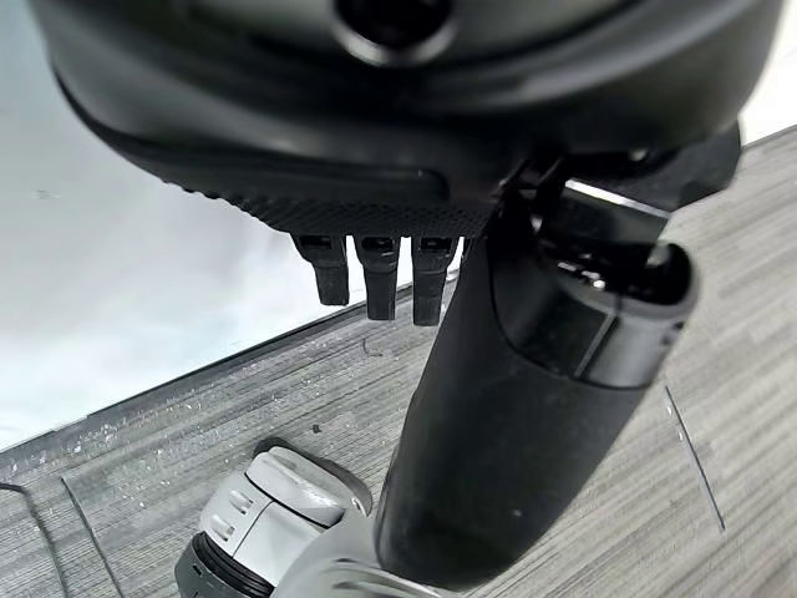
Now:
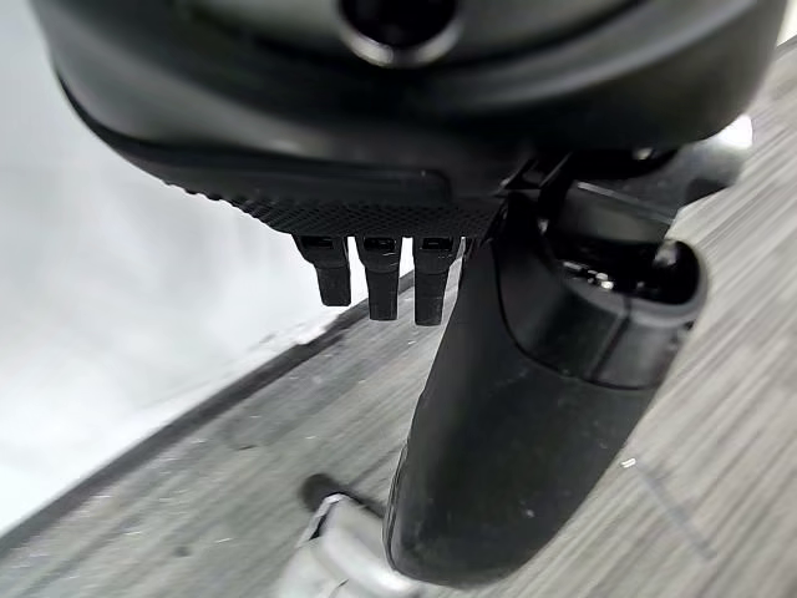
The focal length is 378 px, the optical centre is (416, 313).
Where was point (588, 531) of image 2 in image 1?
[639, 487]
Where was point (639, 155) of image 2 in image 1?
on the gripper
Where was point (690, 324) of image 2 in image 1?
on the gripper
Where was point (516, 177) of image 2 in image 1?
on the gripper
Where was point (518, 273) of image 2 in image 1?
on the gripper
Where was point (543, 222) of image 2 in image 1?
on the gripper
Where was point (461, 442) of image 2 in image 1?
on the gripper
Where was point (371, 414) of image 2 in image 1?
hidden
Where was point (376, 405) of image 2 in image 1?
hidden
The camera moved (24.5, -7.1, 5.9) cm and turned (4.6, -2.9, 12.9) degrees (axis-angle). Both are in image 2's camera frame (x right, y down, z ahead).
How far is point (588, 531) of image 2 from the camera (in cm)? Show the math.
In image 1: (639, 487)
Lens distortion: small
Corrected for the turn = (639, 487) rotated by (-4.6, 2.9, -12.9) degrees = (714, 470)
Disparity in x = 714 − 588 = 126 px
Pixels from centre = 714 − 416 = 298 px
Depth = (focal length × move right − pixels from centre × move ahead) ÷ disparity = (378 × 24.5 − 298 × 5.9) ÷ 126 = (9261 − 1758.2) ÷ 126 = 7502.8 ÷ 126 = 59.5 cm
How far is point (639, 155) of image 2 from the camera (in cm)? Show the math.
In image 1: it moves with the camera, so can't triangulate
Depth by eye ≈ 5.6 cm
